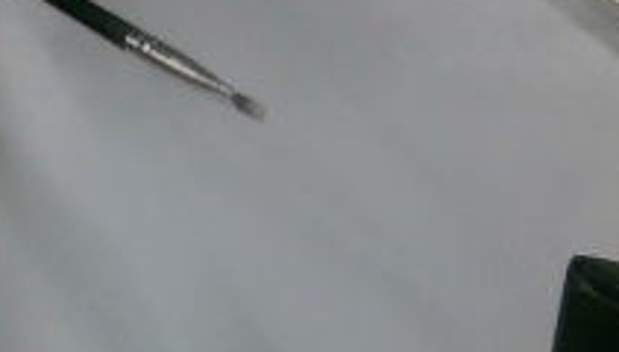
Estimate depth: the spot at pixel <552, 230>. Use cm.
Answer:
The spot at pixel <552, 230> sits about 21.6 centimeters away.
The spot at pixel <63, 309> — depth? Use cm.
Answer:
About 17.8 centimeters from the camera.
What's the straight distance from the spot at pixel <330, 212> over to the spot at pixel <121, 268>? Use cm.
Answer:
My estimate is 7.0 centimeters.
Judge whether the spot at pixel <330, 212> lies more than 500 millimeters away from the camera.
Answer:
no
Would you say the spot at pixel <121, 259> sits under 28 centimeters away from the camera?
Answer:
yes
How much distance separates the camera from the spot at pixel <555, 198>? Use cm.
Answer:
The spot at pixel <555, 198> sits about 22.5 centimeters away.
